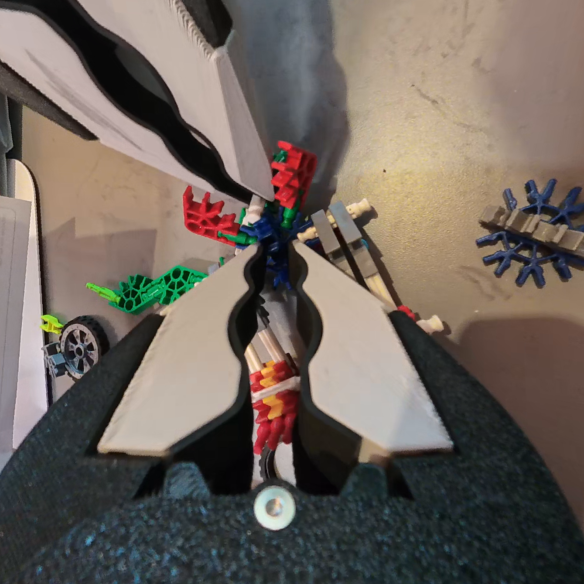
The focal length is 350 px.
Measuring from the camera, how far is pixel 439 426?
68mm

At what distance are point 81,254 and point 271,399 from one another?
17.7 cm

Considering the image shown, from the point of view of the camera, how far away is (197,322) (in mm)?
92

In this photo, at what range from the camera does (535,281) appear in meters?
0.136

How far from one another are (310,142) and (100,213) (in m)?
0.148

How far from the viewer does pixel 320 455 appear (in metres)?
0.076

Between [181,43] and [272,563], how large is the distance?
11.6cm

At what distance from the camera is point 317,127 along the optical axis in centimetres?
16.3

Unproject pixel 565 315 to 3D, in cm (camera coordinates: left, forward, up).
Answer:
(-10.1, 13.3, -0.8)

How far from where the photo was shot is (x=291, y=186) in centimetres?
14.1

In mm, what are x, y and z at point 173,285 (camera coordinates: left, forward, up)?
(64, 186, 4)

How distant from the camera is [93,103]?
11.4cm

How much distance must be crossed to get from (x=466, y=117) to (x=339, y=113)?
0.053m

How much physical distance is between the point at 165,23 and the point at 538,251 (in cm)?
14.2

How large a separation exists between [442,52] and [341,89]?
0.042 metres

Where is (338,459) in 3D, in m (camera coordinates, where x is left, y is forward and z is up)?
(-0.009, 0.072, -0.033)

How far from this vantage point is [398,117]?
0.149m

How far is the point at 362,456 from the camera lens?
0.066 meters
